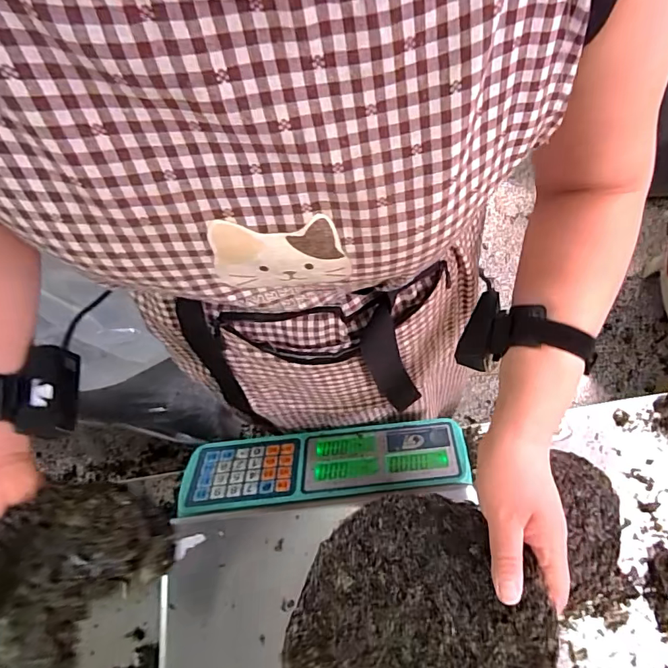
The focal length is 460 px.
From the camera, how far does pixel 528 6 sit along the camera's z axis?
0.567ft

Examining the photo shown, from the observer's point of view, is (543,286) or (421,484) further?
(421,484)

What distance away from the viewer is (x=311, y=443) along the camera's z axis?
57.0 centimetres

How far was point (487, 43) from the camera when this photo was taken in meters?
0.171

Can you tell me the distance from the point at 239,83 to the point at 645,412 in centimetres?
70.2

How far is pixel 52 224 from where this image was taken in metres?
0.222

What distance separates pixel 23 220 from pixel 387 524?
1.036 feet

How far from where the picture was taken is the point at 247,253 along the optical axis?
236 mm

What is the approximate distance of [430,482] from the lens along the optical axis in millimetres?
500

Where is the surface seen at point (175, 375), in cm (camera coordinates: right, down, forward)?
(-37.4, 10.9, 122.6)

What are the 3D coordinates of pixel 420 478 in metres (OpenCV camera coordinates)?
(0.102, 0.165, 0.510)

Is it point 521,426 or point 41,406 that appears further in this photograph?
point 41,406

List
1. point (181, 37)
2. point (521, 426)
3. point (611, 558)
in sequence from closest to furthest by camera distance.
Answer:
point (181, 37), point (521, 426), point (611, 558)

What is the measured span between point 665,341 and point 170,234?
1.424m

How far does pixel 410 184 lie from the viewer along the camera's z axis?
0.683 ft

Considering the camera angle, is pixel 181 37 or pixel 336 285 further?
pixel 336 285

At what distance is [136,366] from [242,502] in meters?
0.813

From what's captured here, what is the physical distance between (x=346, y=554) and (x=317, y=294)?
226 millimetres

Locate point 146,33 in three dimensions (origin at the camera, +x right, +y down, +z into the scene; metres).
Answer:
(-0.058, -0.097, 0.167)

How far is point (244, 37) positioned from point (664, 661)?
791mm

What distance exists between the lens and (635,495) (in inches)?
23.26

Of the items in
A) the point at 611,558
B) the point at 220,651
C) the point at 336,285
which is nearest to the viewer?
the point at 336,285

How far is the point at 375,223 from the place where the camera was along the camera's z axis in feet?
0.725
